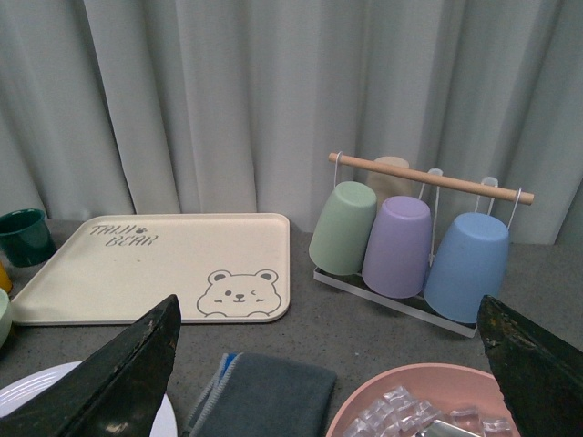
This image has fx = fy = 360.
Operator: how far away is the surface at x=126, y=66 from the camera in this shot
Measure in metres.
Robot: 0.522 m
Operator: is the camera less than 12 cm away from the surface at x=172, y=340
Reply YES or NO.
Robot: YES
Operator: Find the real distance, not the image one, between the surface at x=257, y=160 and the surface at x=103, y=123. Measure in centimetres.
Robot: 25.9 cm
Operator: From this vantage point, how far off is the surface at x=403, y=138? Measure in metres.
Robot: 0.570 m
